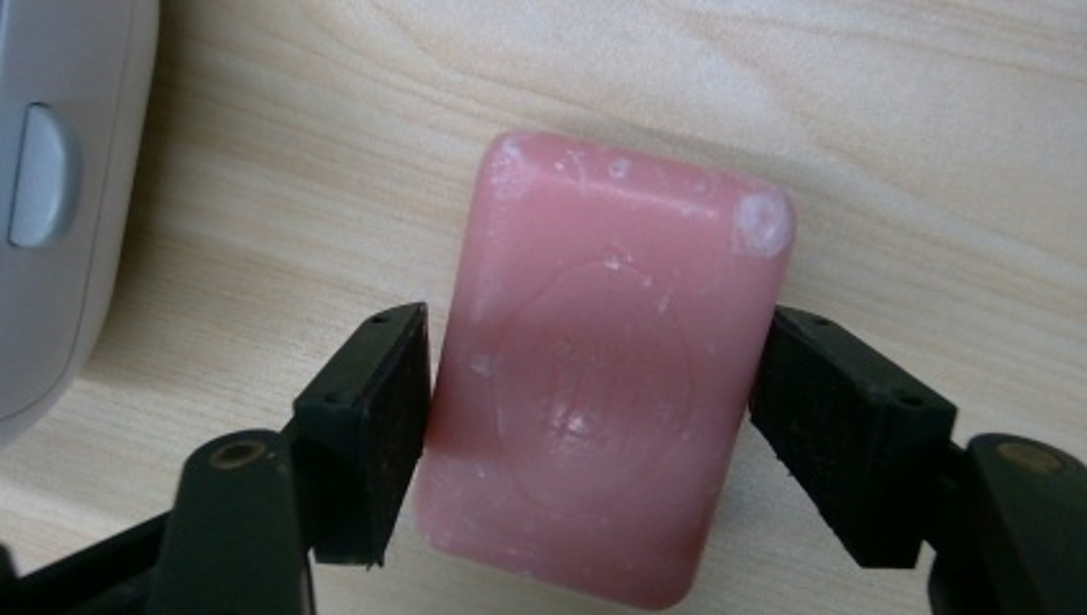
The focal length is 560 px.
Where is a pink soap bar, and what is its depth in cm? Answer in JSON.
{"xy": [629, 244], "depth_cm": 7.8}
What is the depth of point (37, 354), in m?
0.097
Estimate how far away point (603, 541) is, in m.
0.085
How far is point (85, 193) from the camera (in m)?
0.095
